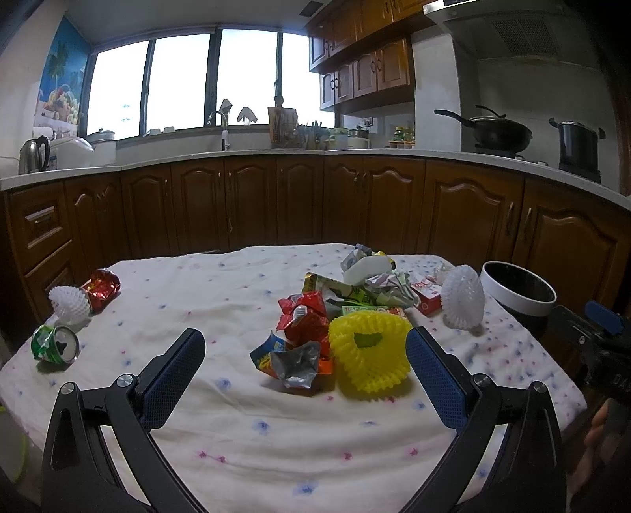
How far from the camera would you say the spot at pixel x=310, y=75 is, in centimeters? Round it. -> 201 cm.
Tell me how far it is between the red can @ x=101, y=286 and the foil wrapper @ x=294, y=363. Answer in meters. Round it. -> 0.40 m.
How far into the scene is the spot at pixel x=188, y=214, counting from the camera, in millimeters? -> 1437 mm.
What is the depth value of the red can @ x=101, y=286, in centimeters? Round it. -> 35 cm.
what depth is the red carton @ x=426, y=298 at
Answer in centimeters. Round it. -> 33 cm.
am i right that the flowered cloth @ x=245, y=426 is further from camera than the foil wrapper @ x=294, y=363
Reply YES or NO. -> NO.
